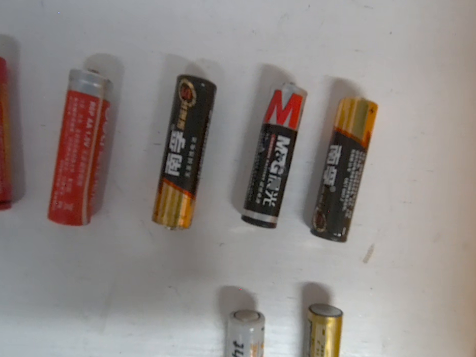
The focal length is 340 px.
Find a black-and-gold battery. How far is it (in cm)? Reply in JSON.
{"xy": [192, 104], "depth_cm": 11.3}
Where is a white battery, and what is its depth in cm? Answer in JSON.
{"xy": [247, 322], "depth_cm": 12.4}
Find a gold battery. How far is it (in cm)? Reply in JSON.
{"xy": [325, 318], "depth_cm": 12.8}
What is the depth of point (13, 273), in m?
0.125
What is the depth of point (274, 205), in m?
0.121
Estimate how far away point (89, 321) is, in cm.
13.0
